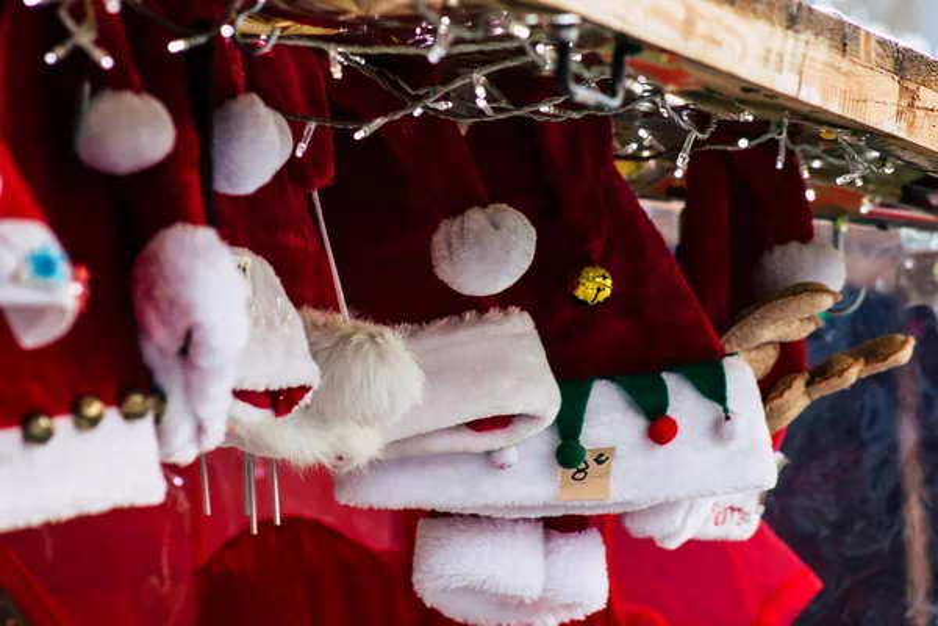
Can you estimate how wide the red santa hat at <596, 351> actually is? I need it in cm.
28 cm
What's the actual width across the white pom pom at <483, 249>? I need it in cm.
6 cm
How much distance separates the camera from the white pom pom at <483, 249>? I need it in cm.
115 cm
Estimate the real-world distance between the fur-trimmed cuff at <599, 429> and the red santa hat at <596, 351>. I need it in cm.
6 cm
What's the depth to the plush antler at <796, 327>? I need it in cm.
141 cm
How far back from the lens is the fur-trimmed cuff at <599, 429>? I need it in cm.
129 cm
